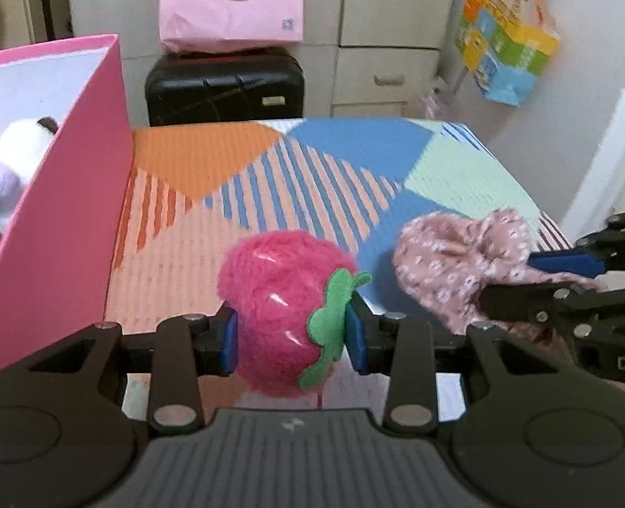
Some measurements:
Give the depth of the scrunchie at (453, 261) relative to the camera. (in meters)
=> Approximately 0.196 meters
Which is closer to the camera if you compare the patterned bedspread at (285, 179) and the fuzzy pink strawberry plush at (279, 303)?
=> The fuzzy pink strawberry plush
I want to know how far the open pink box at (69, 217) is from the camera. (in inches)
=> Approximately 6.5 inches
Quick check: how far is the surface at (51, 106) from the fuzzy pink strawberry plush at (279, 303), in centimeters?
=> Approximately 28.8 centimeters
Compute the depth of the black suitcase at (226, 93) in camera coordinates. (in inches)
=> Approximately 31.1 inches
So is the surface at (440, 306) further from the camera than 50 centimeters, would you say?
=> No
